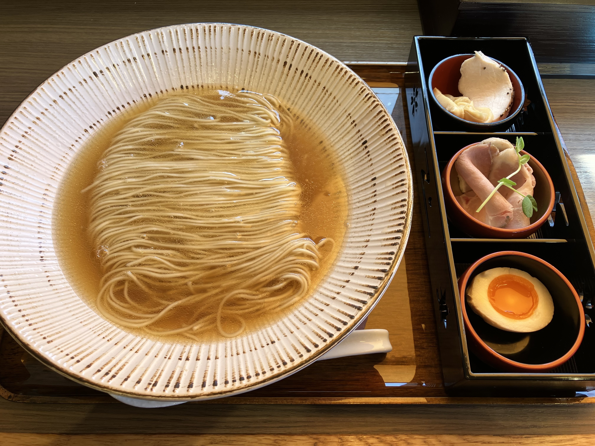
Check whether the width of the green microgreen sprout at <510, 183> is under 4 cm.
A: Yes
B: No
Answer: A
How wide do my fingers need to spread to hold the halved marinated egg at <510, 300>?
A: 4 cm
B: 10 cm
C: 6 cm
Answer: A
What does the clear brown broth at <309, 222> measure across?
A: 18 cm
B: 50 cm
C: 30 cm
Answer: A
